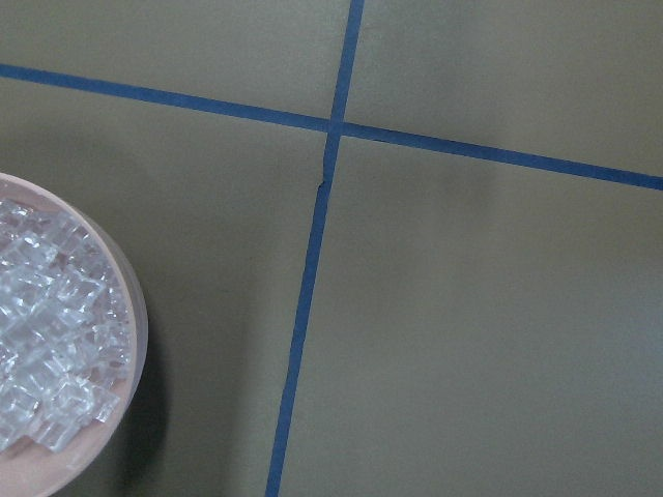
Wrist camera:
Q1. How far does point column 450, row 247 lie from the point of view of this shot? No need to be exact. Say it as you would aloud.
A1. thirty-seven centimetres

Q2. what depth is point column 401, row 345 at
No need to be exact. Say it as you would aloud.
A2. thirty-seven centimetres

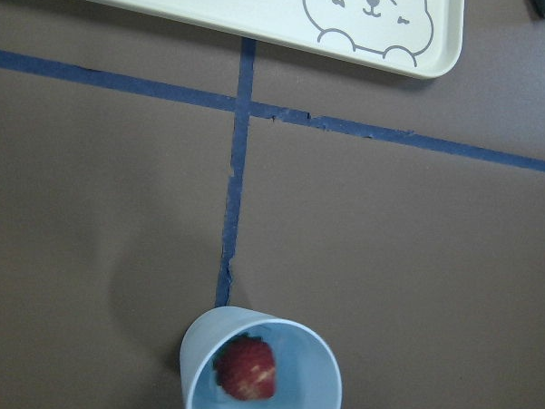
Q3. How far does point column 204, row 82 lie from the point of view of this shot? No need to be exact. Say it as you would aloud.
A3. twenty-seven centimetres

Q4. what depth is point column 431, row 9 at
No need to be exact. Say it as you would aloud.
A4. thirty-three centimetres

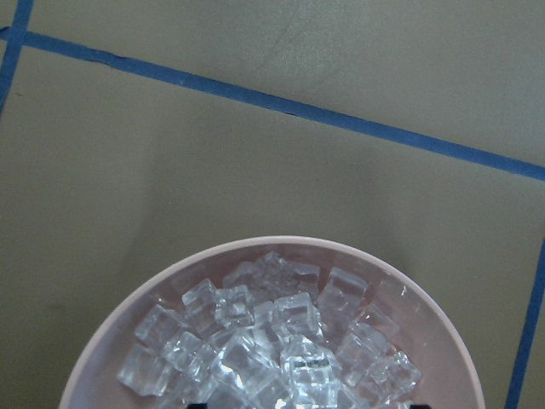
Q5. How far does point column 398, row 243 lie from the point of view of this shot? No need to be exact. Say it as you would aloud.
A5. twenty-nine centimetres

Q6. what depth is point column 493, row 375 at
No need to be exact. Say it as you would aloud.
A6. twenty-nine centimetres

